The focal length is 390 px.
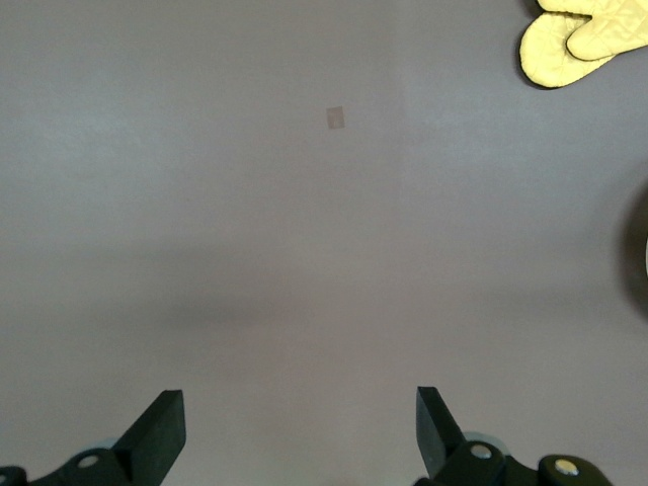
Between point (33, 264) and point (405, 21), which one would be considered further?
point (33, 264)

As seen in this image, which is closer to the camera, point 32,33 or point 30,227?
point 32,33

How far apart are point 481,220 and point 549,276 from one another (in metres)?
0.141

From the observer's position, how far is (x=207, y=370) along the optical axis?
0.636 meters

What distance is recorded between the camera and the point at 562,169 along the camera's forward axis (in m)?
0.571

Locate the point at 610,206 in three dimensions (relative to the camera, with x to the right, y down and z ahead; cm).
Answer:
(42.1, -6.1, 57.8)

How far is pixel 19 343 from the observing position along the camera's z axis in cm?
63.4

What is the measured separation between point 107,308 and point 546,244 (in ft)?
2.262

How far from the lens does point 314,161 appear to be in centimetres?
57.4

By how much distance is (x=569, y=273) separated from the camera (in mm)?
598

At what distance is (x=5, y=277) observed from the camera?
0.615 metres

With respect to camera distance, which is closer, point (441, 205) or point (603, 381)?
point (441, 205)

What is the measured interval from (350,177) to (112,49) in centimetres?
38.4

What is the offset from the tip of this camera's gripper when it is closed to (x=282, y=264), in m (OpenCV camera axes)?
(-0.057, -0.036, 0.438)

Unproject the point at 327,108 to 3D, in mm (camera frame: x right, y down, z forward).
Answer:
(1, -198, 561)

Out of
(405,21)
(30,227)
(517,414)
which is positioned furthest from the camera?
(517,414)

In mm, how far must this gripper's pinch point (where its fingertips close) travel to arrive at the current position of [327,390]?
504

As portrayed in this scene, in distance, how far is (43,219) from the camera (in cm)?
59.7

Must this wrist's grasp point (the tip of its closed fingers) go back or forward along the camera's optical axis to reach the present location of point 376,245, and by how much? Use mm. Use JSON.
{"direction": "forward", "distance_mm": 431}

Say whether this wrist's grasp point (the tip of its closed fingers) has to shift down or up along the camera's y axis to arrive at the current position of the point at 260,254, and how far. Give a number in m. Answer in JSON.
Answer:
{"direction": "up", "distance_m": 0.051}

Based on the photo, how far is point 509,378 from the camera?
24.77 inches

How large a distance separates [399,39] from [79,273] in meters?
0.595

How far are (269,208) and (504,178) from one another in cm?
35.0

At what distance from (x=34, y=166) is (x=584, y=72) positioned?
2.635ft

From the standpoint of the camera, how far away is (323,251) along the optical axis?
0.598 metres

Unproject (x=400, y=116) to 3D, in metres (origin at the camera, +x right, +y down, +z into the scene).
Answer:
(0.105, -0.187, 0.561)

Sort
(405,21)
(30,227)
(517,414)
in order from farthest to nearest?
1. (517,414)
2. (30,227)
3. (405,21)
